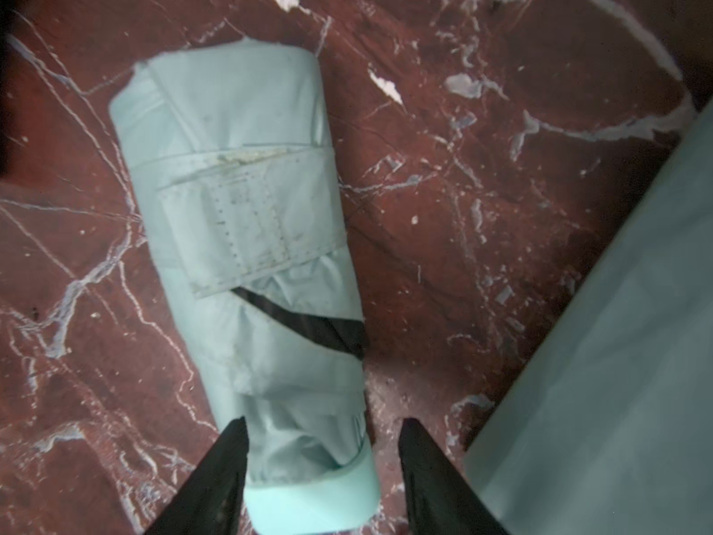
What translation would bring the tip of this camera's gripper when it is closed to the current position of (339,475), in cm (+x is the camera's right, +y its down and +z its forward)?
(0.4, 1.8, 1.1)

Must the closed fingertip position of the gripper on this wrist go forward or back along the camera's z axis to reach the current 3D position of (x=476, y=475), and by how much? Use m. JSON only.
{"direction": "forward", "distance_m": 0.022}

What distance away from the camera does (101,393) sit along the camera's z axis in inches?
5.29

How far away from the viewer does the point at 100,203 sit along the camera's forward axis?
0.396 ft

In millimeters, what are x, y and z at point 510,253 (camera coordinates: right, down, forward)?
(58, -5, 123)

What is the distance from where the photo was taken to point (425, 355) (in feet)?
0.425

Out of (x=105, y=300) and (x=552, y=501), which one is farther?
(x=105, y=300)

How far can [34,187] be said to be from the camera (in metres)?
0.120

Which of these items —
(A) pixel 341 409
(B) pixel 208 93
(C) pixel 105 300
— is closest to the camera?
(B) pixel 208 93

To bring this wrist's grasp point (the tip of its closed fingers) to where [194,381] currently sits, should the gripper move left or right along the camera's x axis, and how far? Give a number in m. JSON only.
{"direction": "left", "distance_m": 0.065}

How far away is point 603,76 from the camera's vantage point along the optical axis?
114 mm

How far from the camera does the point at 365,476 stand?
111 millimetres

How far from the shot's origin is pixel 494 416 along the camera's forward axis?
0.125 meters

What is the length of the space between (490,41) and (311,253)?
0.314 ft

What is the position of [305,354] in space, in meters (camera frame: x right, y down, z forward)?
(-0.017, 0.026, 0.096)

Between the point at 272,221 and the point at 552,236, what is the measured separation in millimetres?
104

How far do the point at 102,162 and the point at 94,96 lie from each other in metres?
0.025

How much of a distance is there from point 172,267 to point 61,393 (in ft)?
0.392

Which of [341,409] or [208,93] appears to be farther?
[341,409]

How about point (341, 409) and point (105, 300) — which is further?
point (105, 300)

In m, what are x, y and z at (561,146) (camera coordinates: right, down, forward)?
(0.073, -0.041, 0.118)

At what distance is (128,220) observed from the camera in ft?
0.400

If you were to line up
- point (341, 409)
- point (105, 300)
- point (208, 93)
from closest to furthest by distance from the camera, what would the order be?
1. point (208, 93)
2. point (341, 409)
3. point (105, 300)

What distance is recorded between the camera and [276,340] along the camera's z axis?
92mm

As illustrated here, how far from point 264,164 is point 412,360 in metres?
0.093

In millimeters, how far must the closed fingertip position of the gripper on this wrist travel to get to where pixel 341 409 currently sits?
11

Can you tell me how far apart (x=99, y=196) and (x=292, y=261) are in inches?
4.03
